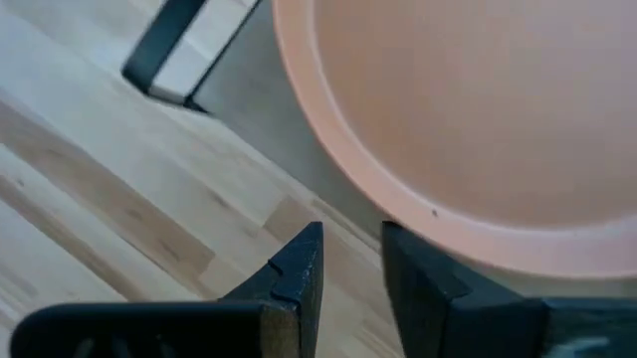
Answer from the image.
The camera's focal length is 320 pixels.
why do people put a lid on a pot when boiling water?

The lid traps heat and steam, so the water boils faster.

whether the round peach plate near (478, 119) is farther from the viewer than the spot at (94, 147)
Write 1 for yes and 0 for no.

0

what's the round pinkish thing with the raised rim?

It looks like a peach-coloured plate or shallow dish.

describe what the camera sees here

A black two-finger gripper is over a light wood-plank surface, next to a round peach dish and a grey object with a black handle-like frame.

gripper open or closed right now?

It's open, with a visible gap between the two fingers.

